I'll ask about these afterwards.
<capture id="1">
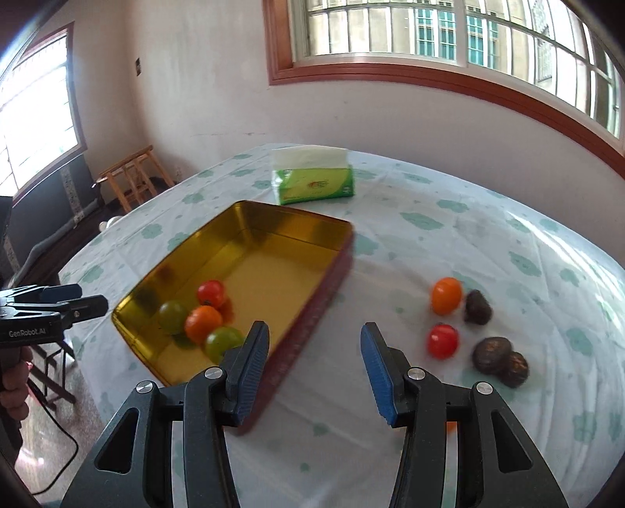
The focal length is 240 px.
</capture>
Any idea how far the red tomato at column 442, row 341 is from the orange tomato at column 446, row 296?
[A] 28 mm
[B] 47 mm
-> [B] 47 mm
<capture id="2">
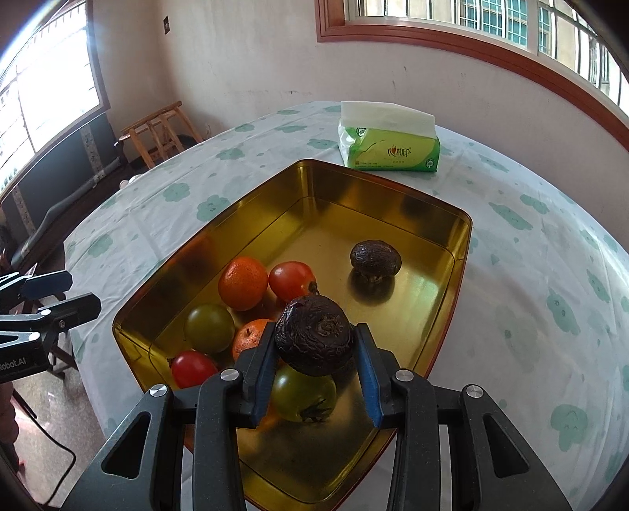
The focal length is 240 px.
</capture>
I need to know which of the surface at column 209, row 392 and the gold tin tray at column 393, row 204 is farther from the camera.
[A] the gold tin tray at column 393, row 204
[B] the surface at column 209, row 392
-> [A] the gold tin tray at column 393, row 204
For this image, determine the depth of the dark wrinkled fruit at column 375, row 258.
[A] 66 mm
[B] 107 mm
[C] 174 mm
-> [C] 174 mm
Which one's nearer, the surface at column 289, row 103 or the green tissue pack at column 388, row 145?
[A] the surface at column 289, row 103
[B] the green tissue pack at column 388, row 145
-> [B] the green tissue pack at column 388, row 145
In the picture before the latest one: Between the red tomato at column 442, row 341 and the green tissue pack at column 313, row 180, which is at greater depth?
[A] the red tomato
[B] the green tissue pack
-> [B] the green tissue pack
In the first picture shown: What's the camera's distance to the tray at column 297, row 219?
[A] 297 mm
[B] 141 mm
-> [A] 297 mm
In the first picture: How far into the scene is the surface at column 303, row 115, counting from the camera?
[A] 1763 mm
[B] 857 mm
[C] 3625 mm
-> [B] 857 mm
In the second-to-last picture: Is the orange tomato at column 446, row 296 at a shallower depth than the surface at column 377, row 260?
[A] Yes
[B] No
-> [A] Yes
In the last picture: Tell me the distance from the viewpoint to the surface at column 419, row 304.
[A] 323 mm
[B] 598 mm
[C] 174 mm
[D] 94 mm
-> [C] 174 mm
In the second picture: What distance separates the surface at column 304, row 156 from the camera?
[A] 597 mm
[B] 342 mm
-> [B] 342 mm
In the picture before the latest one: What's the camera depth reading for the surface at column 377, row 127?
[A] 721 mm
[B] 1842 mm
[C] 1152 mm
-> [A] 721 mm
